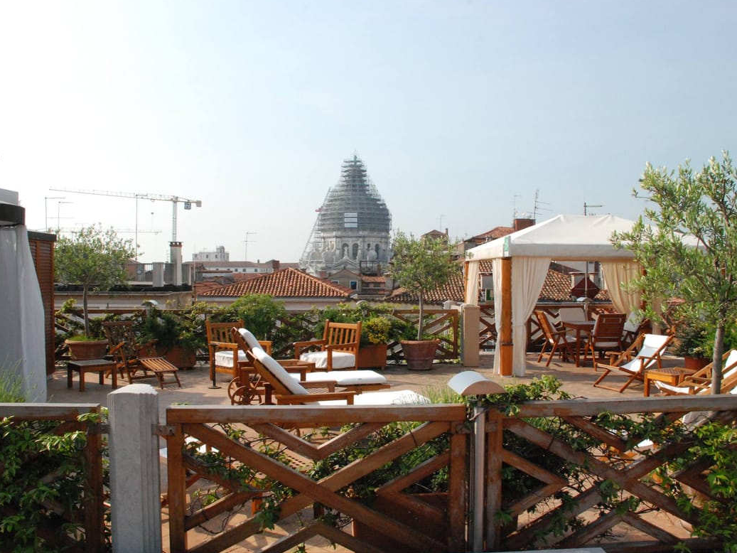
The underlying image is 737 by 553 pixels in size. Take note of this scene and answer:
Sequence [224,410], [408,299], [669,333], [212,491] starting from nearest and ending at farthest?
[224,410] → [212,491] → [669,333] → [408,299]

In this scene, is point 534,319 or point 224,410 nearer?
point 224,410

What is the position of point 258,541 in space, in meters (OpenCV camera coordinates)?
(-0.60, 1.44, 3.54)

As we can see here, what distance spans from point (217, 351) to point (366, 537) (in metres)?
6.66

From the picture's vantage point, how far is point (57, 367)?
10081 millimetres

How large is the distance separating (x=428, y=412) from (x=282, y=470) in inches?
28.7

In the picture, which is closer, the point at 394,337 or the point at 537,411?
the point at 537,411

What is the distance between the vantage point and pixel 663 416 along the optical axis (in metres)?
3.36

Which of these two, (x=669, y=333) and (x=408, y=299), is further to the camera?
(x=408, y=299)

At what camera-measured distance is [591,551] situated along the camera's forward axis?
3.14 meters

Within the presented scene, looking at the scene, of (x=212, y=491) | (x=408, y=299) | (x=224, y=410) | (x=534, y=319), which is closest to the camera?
(x=224, y=410)

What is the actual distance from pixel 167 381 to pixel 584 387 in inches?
215

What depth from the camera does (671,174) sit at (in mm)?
4546

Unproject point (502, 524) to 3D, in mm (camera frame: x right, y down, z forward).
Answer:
(639, 1185, 3146)

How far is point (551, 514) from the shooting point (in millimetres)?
3271

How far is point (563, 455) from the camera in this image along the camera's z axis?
3184 millimetres

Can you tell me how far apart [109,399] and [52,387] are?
629cm

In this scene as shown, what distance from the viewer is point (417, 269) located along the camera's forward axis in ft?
34.2

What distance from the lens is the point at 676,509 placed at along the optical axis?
3.38 meters

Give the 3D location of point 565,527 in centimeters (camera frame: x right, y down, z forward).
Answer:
(96, 122, 321)

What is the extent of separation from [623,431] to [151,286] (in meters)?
25.1

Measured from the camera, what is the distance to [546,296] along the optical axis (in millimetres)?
33279

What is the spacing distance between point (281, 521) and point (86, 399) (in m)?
4.67
